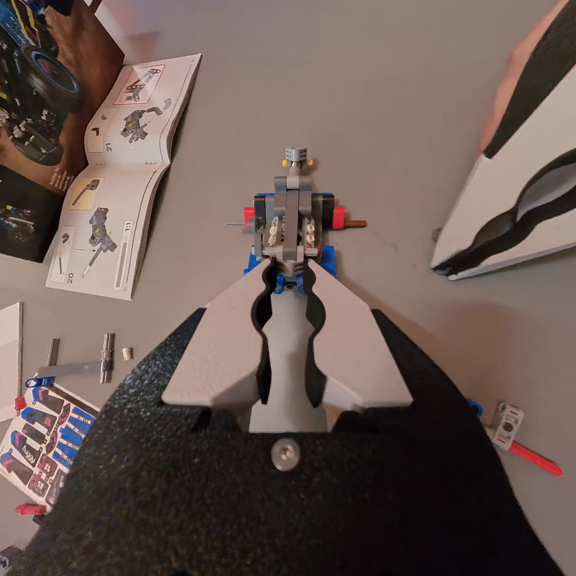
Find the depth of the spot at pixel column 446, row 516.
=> 4.2 centimeters
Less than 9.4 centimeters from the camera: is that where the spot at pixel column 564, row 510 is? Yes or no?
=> No
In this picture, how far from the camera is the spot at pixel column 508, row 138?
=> 10.3 centimeters
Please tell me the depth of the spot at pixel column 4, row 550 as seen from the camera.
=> 17.8 centimeters
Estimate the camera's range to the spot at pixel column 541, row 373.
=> 13.5 centimeters
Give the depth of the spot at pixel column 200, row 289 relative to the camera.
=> 19.7 centimeters
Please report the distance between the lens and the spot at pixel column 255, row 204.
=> 17.0 centimeters
